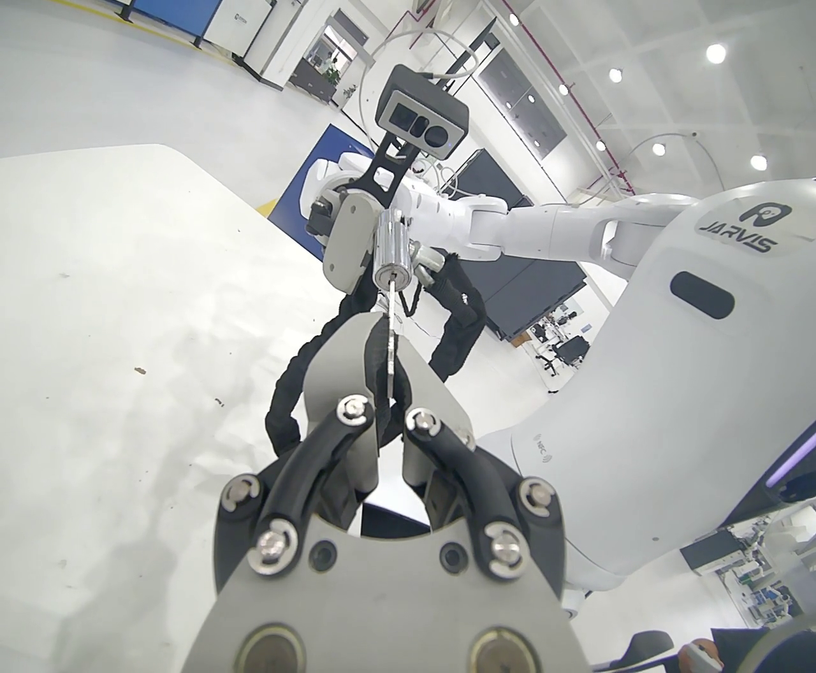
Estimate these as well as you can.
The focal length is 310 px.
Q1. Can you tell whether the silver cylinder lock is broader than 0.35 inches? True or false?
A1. true

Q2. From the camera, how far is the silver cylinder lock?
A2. 5.8 inches

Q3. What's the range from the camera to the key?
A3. 4.6 inches

